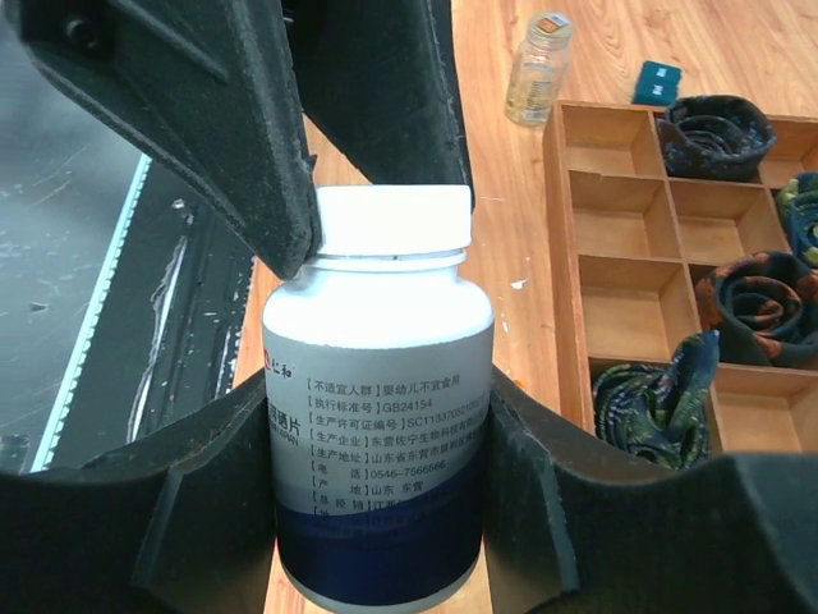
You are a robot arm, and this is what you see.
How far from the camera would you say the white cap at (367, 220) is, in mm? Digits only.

89

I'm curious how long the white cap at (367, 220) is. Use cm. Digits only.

2.9

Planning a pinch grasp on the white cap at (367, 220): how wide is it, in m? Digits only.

0.012

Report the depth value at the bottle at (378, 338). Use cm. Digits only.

8.7

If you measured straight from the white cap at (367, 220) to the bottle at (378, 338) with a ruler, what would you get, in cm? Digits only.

2.1

